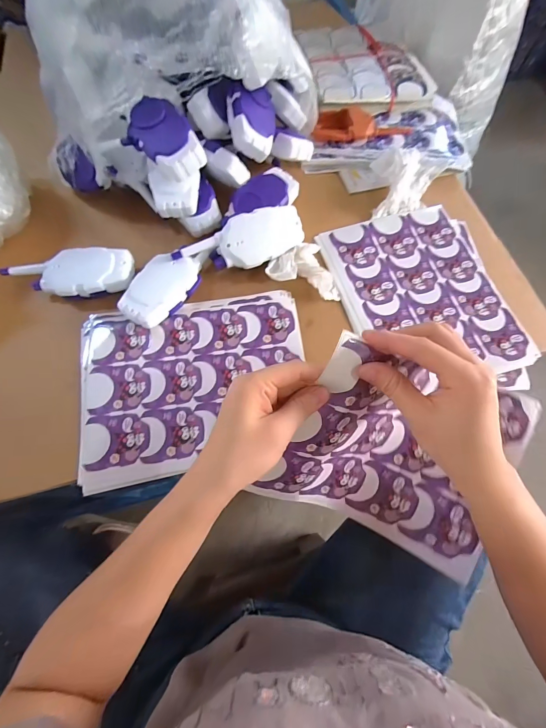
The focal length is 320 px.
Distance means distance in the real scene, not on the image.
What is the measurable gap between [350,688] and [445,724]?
0.049 metres

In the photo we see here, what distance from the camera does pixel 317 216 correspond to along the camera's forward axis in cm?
48.9

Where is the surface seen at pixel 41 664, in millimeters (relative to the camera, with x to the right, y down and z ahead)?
(-165, 214, 231)

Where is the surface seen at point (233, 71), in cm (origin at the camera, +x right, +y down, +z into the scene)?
(-4.4, -32.8, 36.4)

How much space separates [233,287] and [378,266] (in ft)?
0.658

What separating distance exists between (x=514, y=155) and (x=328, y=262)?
1711 mm

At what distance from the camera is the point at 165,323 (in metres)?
0.413

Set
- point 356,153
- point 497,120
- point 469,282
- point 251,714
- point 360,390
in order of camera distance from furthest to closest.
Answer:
point 497,120
point 356,153
point 469,282
point 360,390
point 251,714

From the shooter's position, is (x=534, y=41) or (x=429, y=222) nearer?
(x=429, y=222)

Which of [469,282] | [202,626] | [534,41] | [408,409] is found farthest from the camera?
[534,41]

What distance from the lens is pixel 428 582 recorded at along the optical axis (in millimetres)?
340

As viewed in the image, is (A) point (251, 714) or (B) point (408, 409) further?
(B) point (408, 409)

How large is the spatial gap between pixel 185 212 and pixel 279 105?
0.694ft

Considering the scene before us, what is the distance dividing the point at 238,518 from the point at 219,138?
72.0cm

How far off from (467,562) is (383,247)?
1.277 feet

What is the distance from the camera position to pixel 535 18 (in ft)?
3.857

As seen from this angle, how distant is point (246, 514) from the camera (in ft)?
2.405

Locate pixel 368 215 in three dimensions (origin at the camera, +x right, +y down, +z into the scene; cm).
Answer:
(14.4, -22.2, 48.6)

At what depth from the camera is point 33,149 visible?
578 mm

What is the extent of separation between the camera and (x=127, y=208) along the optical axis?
48.1 cm

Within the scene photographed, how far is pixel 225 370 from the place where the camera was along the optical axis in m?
0.393

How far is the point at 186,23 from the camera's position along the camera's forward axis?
36.1 cm

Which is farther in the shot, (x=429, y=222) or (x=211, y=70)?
(x=429, y=222)
